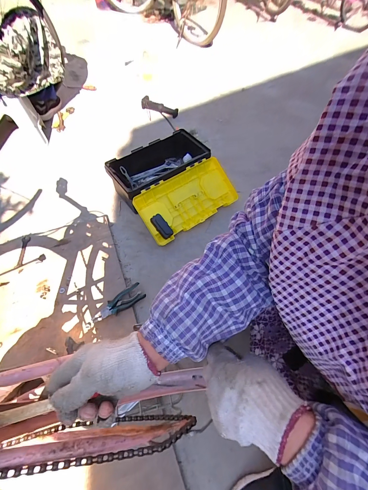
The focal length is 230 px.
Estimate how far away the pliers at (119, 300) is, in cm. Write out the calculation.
Edge pixels: (94, 323), (139, 291)
Real size across the line of sight ≈ 19.3 cm
Apparent size = √((139 − 94)² + (323 − 291)²) = 55 px
Distance from the camera = focal length × real size ÷ apparent size = 230 × 19.3 ÷ 55 = 80.7 cm
